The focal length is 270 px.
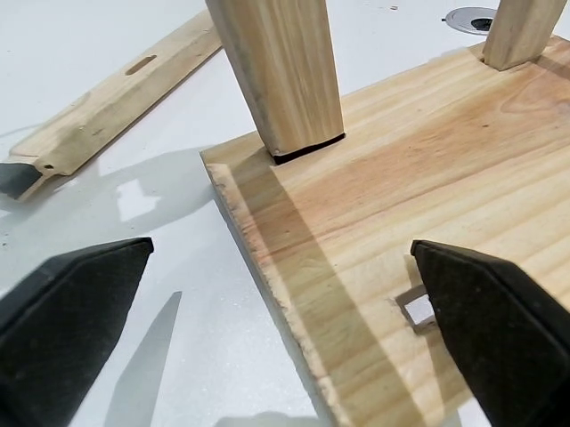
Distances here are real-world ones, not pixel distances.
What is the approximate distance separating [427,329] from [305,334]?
4.1 centimetres

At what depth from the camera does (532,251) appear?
10.4 cm

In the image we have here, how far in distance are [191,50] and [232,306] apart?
0.748 ft

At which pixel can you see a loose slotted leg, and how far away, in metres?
(116, 99), 0.192 metres

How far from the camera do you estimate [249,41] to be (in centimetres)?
10.3

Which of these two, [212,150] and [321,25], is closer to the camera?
[321,25]

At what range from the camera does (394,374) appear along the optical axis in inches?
3.37

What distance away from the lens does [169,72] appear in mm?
222

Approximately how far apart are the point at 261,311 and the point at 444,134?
0.426 feet

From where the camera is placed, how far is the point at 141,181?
6.80 inches

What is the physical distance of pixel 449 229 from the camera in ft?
0.367

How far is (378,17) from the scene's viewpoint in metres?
0.271

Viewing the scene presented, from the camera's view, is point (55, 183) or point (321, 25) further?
point (55, 183)

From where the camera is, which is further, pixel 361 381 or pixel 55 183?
pixel 55 183

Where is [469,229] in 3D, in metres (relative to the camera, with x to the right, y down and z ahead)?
(0.077, 0.000, 0.111)

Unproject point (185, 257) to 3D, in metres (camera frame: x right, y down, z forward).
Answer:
(-0.050, 0.014, 0.137)

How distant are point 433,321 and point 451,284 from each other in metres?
0.023

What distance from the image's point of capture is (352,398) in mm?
83
